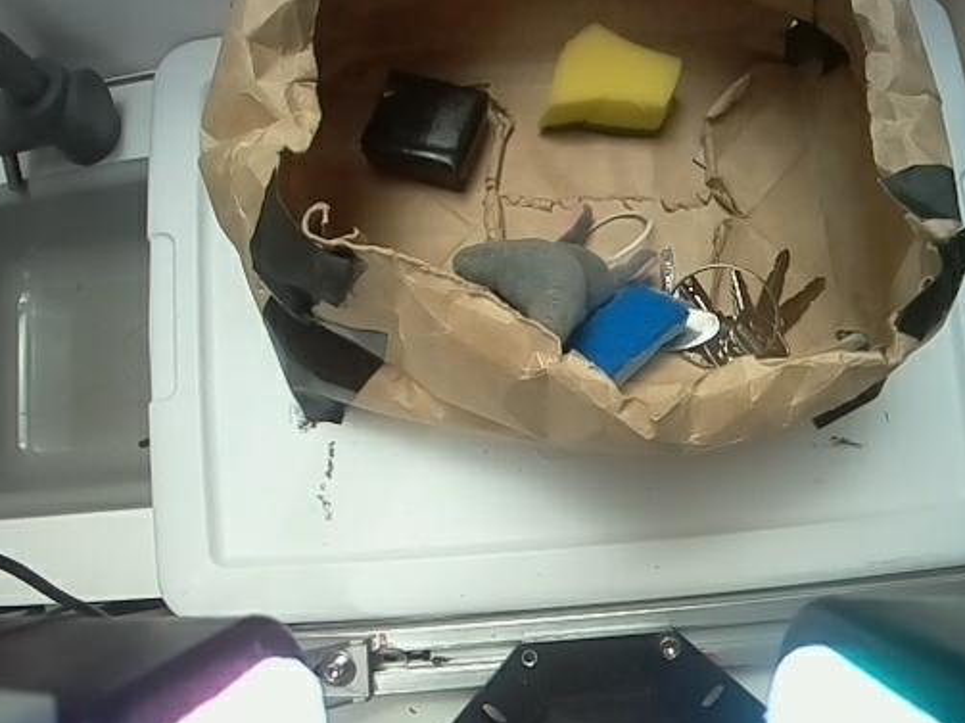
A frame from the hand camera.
The breadth of the black box located at <430, 131> is about 50 mm.
The photo places the white tray located at <574, 511> at a depth of 289 mm.
From where the picture was taken, the paper bowl located at <515, 378> is about 179 mm away.
Between the paper bowl located at <515, 378> and the white tray located at <574, 511>, the distance is 123 mm.
